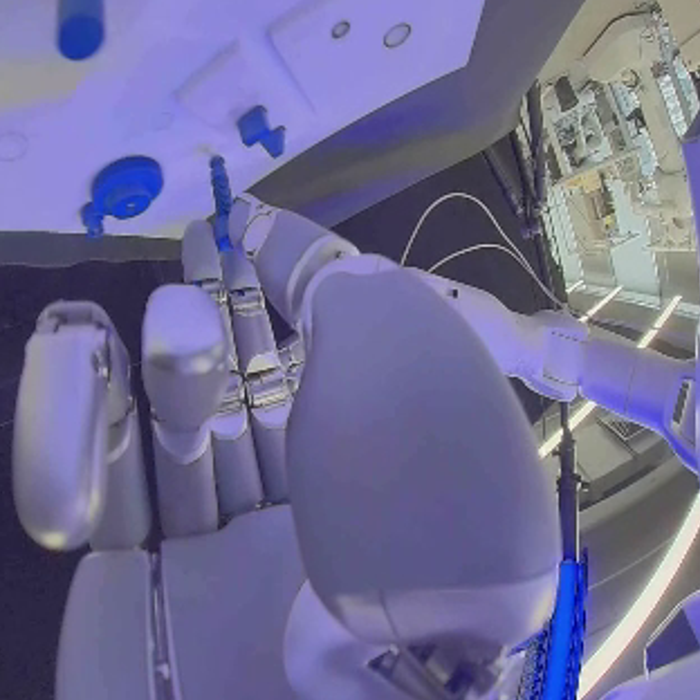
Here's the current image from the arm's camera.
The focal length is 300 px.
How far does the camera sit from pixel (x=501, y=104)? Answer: 38.8 centimetres
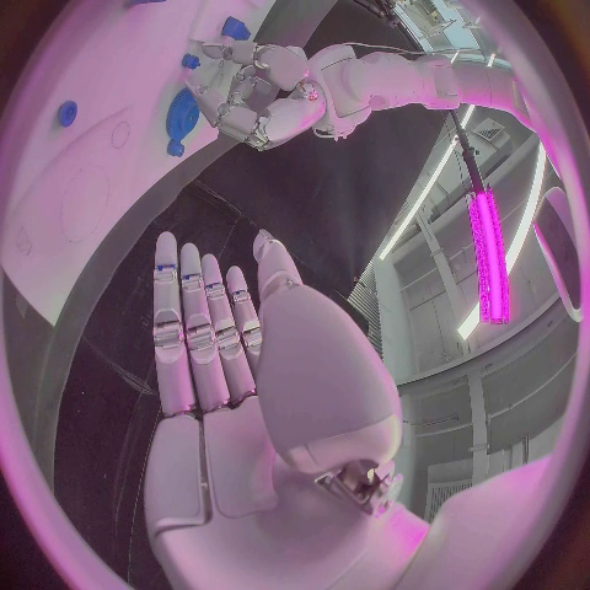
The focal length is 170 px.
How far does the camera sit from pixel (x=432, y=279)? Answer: 213.9 centimetres
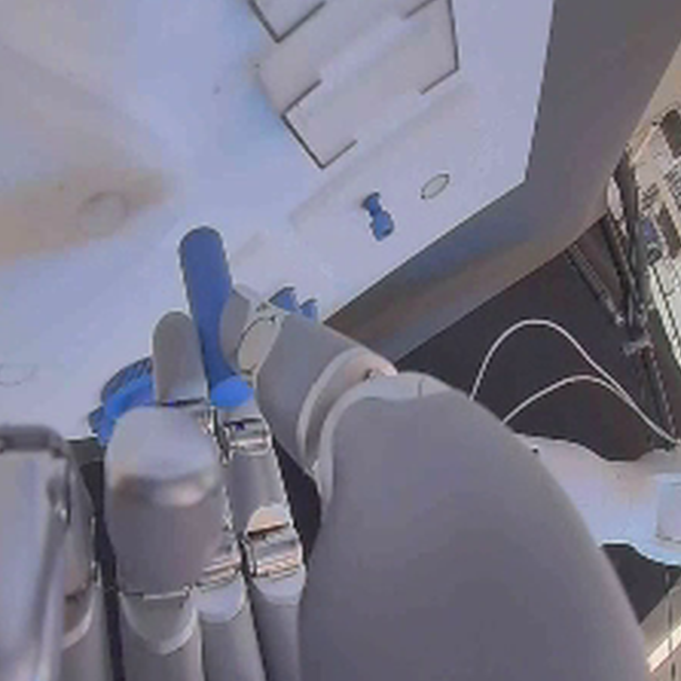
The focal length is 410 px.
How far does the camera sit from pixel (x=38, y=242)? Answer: 13.7 centimetres
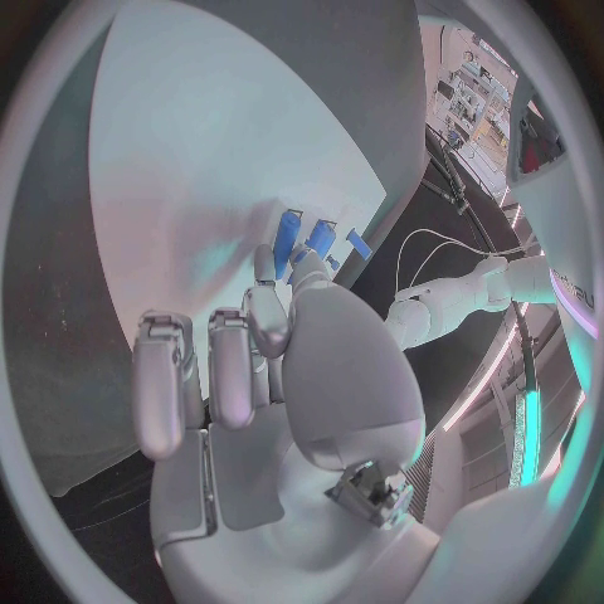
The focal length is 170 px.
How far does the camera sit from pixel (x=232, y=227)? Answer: 10.5 centimetres
